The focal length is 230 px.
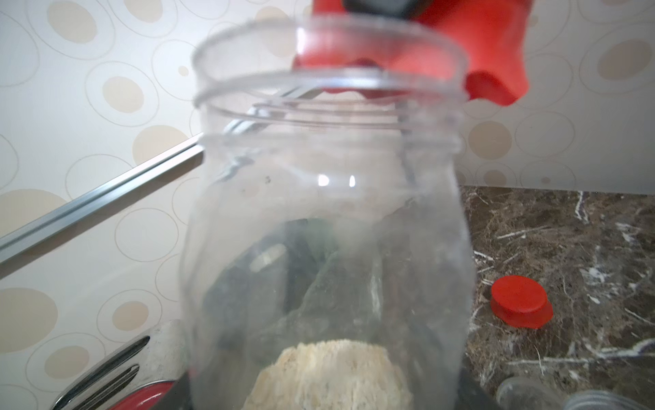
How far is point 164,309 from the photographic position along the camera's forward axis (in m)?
0.496

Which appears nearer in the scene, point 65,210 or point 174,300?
point 65,210

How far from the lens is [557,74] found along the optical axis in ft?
1.515

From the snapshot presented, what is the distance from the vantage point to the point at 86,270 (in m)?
0.425

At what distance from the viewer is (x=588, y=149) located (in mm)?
483

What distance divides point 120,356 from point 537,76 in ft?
3.069

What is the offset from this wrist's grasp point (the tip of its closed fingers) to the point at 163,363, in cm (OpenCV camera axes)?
(-23.8, 16.7, 24.1)

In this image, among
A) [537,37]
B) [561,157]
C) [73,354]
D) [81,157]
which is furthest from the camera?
[561,157]

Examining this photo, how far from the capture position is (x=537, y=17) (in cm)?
44.3

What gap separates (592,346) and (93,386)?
68.7 centimetres

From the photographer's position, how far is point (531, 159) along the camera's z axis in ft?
1.867

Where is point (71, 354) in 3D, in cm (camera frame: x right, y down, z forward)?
(-47.5, 26.1, 42.7)

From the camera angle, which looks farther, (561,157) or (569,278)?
(561,157)

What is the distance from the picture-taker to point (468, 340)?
1.134ft

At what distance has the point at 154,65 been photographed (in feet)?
1.452

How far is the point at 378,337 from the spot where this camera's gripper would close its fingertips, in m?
0.047

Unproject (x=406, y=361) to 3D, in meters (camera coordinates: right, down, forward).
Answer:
(0.025, 0.044, 0.068)

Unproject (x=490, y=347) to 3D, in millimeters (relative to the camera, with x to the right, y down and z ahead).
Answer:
(237, 190, 327)

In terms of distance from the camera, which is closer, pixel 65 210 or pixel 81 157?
pixel 65 210

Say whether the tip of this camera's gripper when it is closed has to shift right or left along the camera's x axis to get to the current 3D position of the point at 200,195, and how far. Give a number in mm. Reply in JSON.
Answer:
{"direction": "left", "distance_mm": 272}

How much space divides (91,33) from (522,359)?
81.9cm

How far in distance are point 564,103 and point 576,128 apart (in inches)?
2.29

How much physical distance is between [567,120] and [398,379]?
0.685 meters

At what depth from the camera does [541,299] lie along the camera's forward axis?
0.319 meters

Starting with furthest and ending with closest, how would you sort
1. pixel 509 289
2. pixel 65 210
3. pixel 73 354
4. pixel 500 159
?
1. pixel 500 159
2. pixel 73 354
3. pixel 65 210
4. pixel 509 289

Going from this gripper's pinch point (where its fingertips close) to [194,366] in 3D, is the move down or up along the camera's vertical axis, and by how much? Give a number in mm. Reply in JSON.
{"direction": "up", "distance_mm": 17}

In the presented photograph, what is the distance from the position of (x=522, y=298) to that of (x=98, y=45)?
2.597 feet
